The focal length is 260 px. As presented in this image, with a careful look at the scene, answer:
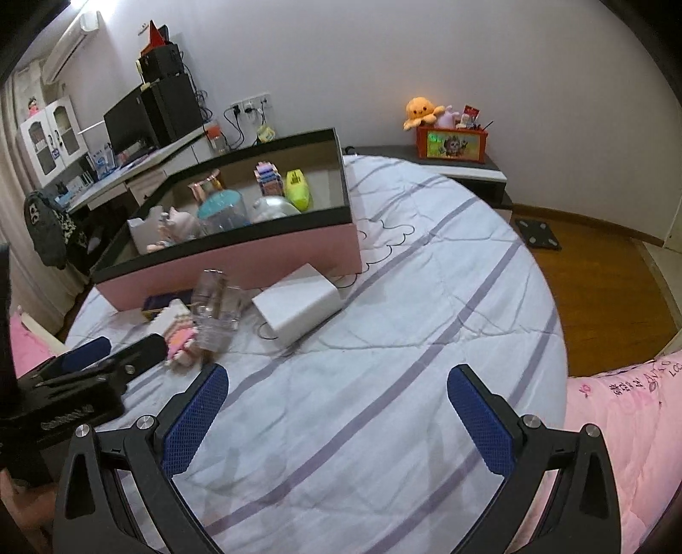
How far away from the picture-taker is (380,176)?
30.0 centimetres

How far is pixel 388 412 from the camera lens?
13.0cm

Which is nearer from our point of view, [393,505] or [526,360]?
[393,505]

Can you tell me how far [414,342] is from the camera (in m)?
0.156

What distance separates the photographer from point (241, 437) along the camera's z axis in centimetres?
13.1

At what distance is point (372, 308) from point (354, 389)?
0.191 feet

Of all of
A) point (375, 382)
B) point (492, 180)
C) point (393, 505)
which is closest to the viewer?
point (393, 505)

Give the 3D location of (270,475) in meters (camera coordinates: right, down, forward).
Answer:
(-0.035, 0.099, 0.114)

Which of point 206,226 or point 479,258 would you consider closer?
point 479,258

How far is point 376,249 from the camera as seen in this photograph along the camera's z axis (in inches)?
8.51

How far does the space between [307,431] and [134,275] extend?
0.669ft

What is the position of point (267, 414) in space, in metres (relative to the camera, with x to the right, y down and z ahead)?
(-0.040, 0.072, 0.140)

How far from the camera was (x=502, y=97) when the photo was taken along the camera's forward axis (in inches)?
33.49

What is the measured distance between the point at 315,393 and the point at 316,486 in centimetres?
5.5

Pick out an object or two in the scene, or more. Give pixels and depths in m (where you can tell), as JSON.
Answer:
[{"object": "white charger block", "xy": [298, 305], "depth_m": 0.166}, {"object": "red box", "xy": [452, 145], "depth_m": 0.966}, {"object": "teal-lidded jar", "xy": [224, 209], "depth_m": 0.236}, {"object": "clear plastic container", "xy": [215, 307]}, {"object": "orange plush", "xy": [420, 108], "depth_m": 0.902}, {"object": "pink blanket", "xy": [618, 425]}]

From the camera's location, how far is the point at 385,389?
0.139 meters

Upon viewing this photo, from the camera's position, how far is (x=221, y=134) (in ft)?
3.875

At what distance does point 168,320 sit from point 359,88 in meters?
1.339
